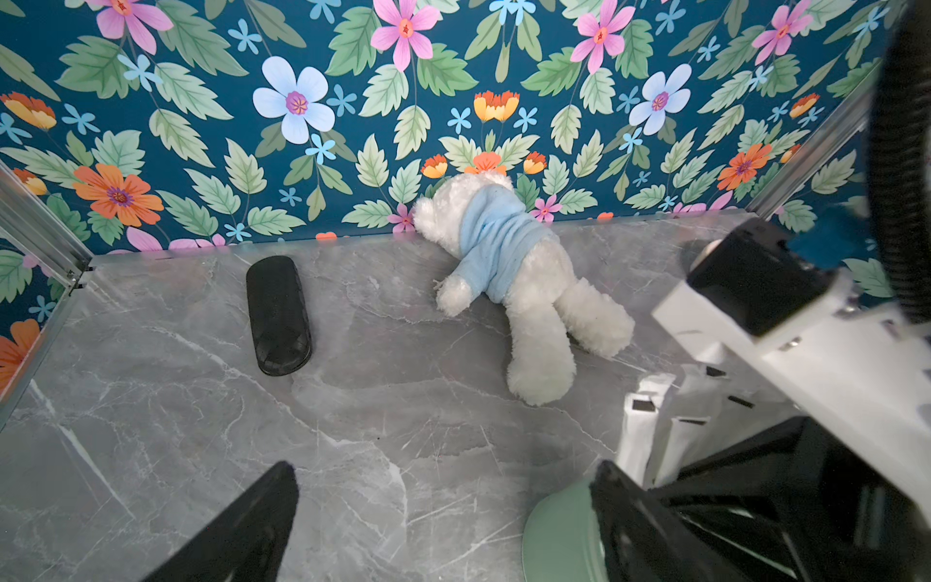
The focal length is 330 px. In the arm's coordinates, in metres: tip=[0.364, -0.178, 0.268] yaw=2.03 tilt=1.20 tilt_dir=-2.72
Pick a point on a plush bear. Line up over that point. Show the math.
Plush bear: at (503, 262)
Spot straight below the gripper: (423, 561)
Error right in the image ~ 0.075 m
Error up in the image ~ 0.252 m
Image right, in the arm's axes = (cos(yaw), sin(yaw)) = (cos(2.03), sin(2.03)) = (-0.443, 0.896)
Image up, in the arm's axes = (-sin(yaw), cos(yaw)) = (-0.896, -0.443)
Move = error right * image right + error up * image up = 0.075 * (-0.443, 0.896) + 0.252 * (-0.896, -0.443) = (-0.259, -0.044) m
Target = tip + move = (0.364, -0.178) + (-0.259, -0.044) = (0.105, -0.222) m
Length of the move = sqrt((-0.259)**2 + (-0.044)**2) = 0.263 m
Lined up before moving (within 0.02 m)? 0.263 >= 0.02, so no
